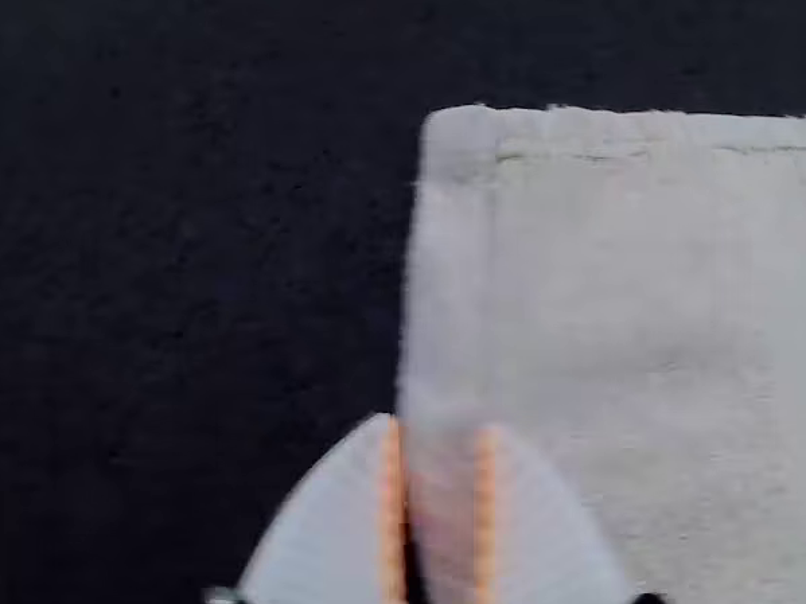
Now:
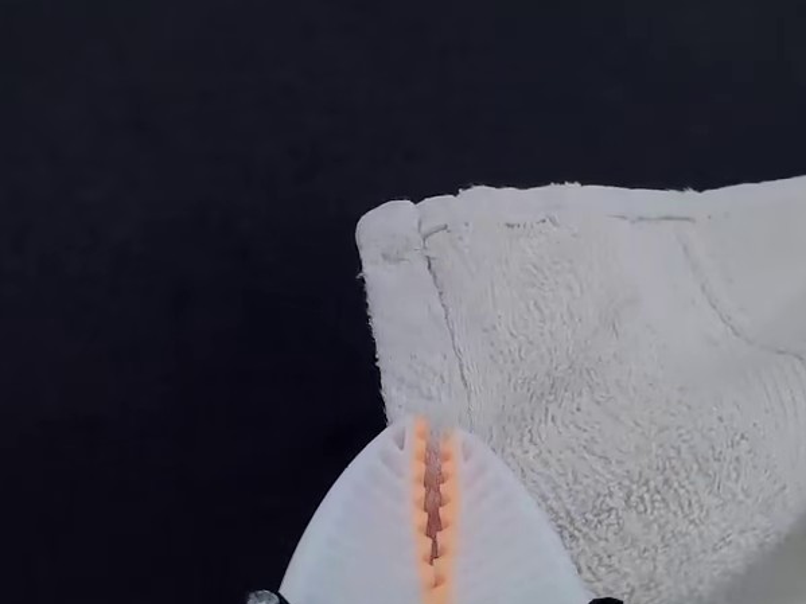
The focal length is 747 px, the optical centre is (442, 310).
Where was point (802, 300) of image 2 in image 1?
out of view
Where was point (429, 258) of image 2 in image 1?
moved
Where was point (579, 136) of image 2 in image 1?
out of view
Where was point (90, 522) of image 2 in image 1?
out of view
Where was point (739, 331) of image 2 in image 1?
out of view
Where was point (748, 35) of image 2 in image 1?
out of view
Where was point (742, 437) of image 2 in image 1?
out of view
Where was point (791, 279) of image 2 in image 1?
out of view
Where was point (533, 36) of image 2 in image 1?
out of view
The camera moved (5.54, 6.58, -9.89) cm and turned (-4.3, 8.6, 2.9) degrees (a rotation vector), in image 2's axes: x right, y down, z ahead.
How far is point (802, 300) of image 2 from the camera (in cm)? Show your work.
In image 1: out of view, so can't triangulate
Depth ≈ 17.2 cm
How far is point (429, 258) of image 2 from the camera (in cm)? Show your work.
In image 1: it moved, so can't triangulate
Depth ≈ 16.4 cm
